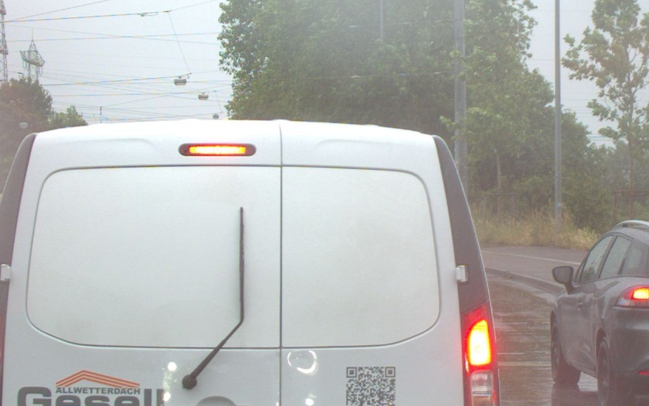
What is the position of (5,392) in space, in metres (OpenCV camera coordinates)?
(-0.96, 0.57, 5.80)

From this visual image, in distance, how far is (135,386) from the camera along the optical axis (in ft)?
19.0

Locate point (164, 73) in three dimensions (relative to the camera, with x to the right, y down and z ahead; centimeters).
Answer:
(-48, -39, 584)

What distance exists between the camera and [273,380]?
18.9 ft

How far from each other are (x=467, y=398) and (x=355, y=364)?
358 mm

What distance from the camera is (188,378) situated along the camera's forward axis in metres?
5.77

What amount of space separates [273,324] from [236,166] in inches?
34.2

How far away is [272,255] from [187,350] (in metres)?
0.38

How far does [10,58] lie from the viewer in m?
5.92

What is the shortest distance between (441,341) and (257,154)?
0.79 meters

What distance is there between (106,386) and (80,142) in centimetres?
74

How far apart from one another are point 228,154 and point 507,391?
1.12 m

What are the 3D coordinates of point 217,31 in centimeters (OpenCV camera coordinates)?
(-32, -51, 579)

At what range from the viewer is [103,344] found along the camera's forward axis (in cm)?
578

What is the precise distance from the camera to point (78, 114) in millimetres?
5857

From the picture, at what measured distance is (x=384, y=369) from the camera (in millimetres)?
5805

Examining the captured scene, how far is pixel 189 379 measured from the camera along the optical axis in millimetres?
5757

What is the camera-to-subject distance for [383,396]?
5777 millimetres
